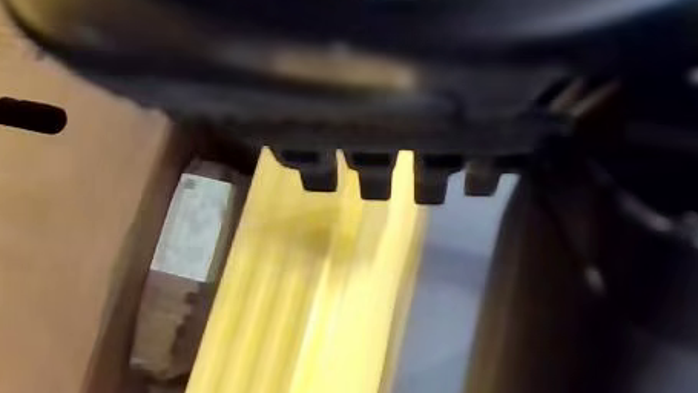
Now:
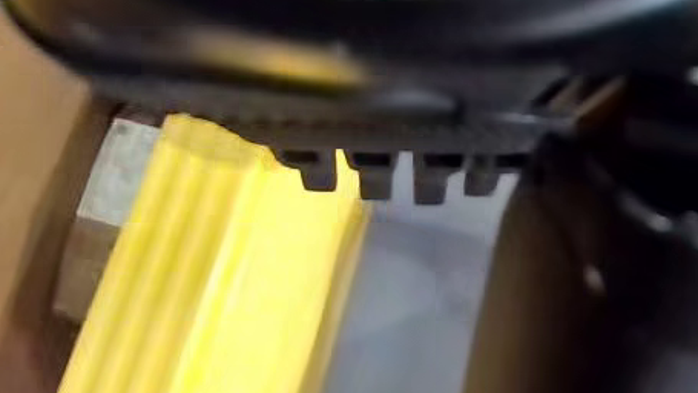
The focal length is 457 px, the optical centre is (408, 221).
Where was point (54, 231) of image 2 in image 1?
[131, 286]
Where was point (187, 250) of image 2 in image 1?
[283, 332]
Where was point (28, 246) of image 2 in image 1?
[108, 304]
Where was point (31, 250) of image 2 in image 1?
[110, 308]
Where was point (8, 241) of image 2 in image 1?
[89, 300]
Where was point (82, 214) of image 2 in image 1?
[154, 268]
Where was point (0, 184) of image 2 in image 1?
[80, 244]
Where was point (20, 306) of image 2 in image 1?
[101, 363]
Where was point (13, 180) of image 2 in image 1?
[92, 240]
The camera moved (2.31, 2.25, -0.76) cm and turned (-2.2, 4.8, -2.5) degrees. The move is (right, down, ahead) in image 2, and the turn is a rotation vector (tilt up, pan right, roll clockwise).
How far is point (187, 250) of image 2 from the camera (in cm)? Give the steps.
Same point in image 1: (283, 332)
Lens distortion: small
Without the rotation = (283, 332) rotated by (2.2, -4.8, 2.5) degrees = (238, 310)
Disparity in y = 310 - 250 = 60 px
Pixels from centre = 310 - 221 = 89 px
Depth = (focal length × move down - pixels from centre × move ahead) / disparity = (457 × 2.25 - 89 × (-0.76)) / 60 = (1028.25 - (-67.64)) / 60 = 1095.89 / 60 = 18.3 cm
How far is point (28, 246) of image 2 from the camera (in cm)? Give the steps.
Same point in image 1: (108, 304)
Lens distortion: small
Without the rotation = (108, 304) rotated by (2.2, -4.8, 2.5) degrees = (49, 276)
Disparity in y = 276 - 246 = 30 px
Pixels from centre = 276 - 221 = 55 px
Depth = (focal length × move down - pixels from centre × move ahead) / disparity = (457 × 2.25 - 55 × (-0.76)) / 30 = (1028.25 - (-41.8)) / 30 = 1070.05 / 30 = 35.7 cm
